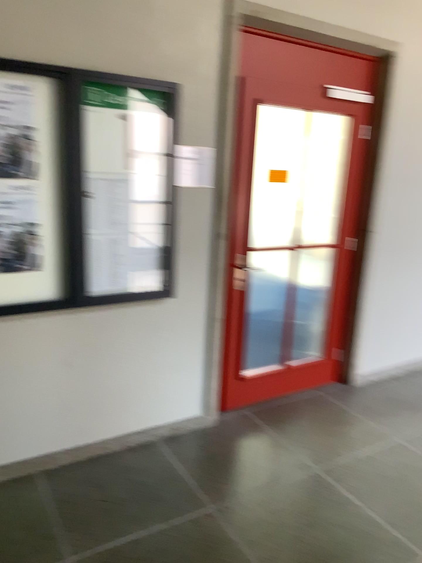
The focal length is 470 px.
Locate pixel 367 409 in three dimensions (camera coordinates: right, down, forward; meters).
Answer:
(1.11, 0.94, 3.29)

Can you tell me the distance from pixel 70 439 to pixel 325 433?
154cm

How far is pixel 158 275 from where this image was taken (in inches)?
104

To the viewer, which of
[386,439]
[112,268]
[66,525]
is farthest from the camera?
[386,439]

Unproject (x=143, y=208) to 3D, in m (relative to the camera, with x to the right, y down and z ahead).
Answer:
(-0.36, -0.35, 2.50)

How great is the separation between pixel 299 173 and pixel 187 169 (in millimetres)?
801

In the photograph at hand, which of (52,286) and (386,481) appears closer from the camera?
(52,286)

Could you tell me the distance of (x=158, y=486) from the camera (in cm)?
238

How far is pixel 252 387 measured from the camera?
10.5 ft

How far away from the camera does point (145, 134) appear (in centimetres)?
238

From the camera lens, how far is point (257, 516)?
221 cm

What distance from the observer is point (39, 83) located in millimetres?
2045

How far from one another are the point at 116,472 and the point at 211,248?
4.43ft

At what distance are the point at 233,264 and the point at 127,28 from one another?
4.49 ft

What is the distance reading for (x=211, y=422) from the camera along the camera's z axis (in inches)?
117

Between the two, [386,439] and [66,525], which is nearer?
[66,525]

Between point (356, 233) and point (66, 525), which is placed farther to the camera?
point (356, 233)

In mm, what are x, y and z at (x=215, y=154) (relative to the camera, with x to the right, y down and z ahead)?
(30, -695, 2674)

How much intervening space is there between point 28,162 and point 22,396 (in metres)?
1.16

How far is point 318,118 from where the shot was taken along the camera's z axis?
3.16 m

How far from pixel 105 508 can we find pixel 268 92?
2381 mm

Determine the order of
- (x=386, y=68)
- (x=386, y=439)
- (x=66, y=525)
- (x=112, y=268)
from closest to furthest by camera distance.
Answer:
(x=66, y=525) → (x=112, y=268) → (x=386, y=439) → (x=386, y=68)

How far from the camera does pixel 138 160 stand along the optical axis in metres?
2.42
